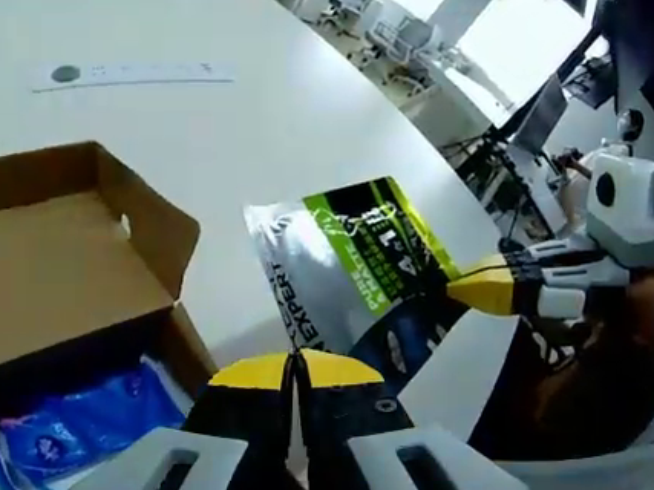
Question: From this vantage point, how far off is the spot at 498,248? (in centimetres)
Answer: 58.9 cm.

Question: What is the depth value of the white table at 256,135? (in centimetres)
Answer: 37.4 cm.

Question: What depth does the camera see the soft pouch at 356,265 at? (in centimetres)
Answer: 17.3 cm.

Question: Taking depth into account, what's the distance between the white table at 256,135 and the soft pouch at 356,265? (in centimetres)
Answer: 26.7 cm.

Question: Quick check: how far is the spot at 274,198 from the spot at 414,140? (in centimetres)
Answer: 43.7 cm.

